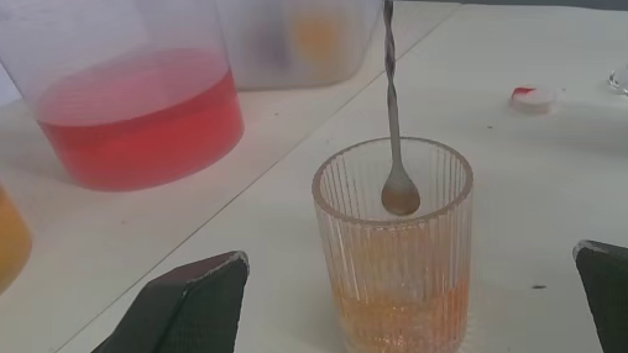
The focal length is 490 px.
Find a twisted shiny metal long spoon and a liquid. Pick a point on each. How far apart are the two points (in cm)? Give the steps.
Twisted shiny metal long spoon: pixel (399, 193), depth ≈ 23.8 cm
Liquid: pixel (136, 122), depth ≈ 36.7 cm
Gap in the image plane ≈ 20.0 cm
Depth gap = 36.7 - 23.8 = 12.9 cm
Total distance = sqrt(gap in the image plane^2 + depth gap^2) = sqrt(20.0^2 + 12.9^2) = 23.8 cm
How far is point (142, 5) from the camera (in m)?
0.343
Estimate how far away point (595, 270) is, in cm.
9.3
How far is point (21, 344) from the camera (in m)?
0.288
